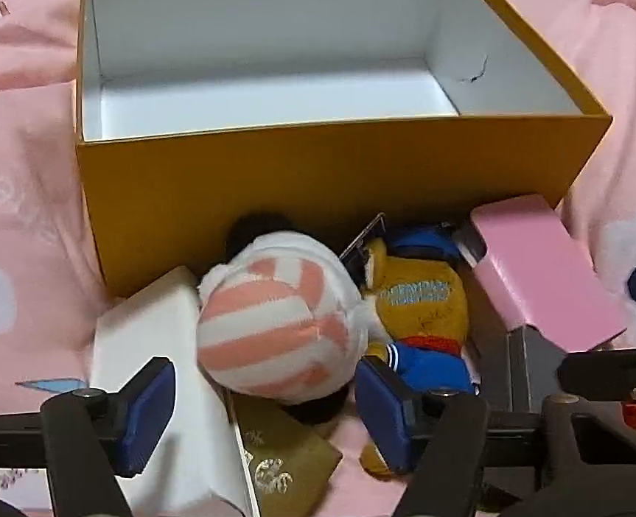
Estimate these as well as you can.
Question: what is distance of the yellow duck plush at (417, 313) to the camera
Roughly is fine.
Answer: The camera is 0.27 metres from the yellow duck plush at (417, 313).

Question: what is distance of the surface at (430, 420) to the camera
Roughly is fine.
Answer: The camera is 0.11 metres from the surface at (430, 420).

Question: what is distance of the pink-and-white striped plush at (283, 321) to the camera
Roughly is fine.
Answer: The camera is 0.19 metres from the pink-and-white striped plush at (283, 321).

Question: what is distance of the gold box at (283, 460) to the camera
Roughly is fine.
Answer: The camera is 0.22 metres from the gold box at (283, 460).

